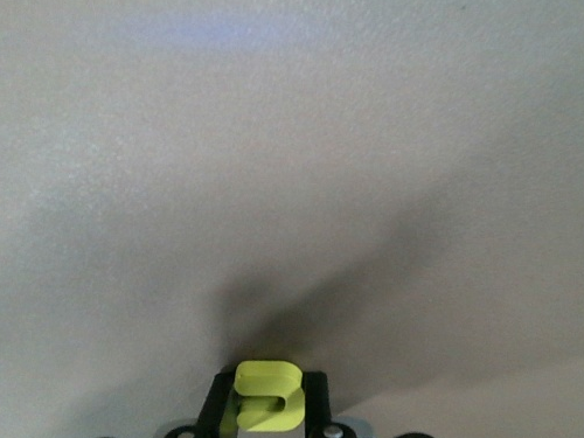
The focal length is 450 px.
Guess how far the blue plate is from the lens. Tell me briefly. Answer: This photo doesn't show any blue plate.
